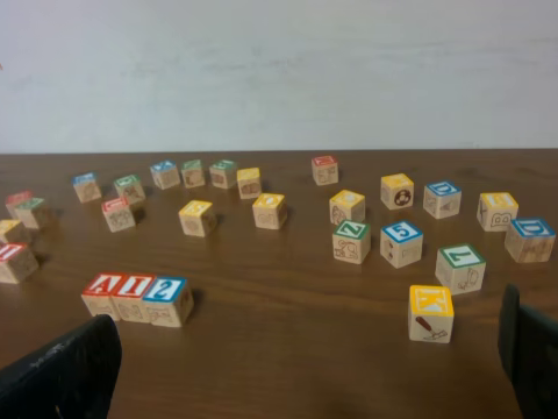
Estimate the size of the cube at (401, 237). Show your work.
Real span ≈ 4.4 cm
Opposite edges: (401, 221), (401, 267)
Span in pixels = 267 − 221 = 46 px
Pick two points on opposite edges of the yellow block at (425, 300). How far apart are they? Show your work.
Real span ≈ 3.0 cm
Opposite edges: (410, 300), (451, 300)
Span in pixels = 451 − 410 = 41 px
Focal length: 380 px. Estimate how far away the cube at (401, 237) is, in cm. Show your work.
Distance from the camera = focal length × real span / span in pixels = 380 × 4.4 / 46 = 36.3 cm
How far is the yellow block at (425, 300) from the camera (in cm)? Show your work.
Distance from the camera = focal length × real span / span in pixels = 380 × 3.0 / 41 = 27.8 cm
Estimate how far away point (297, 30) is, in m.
0.55
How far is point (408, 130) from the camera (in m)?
0.59
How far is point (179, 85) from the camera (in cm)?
62.4
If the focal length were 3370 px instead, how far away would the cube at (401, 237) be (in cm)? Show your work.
Distance from the camera = focal length × real span / span in pixels = 3370 × 4.4 / 46 = 322.3 cm
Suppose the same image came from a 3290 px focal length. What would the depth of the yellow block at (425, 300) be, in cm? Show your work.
Distance from the camera = focal length × real span / span in pixels = 3290 × 3.0 / 41 = 240.7 cm
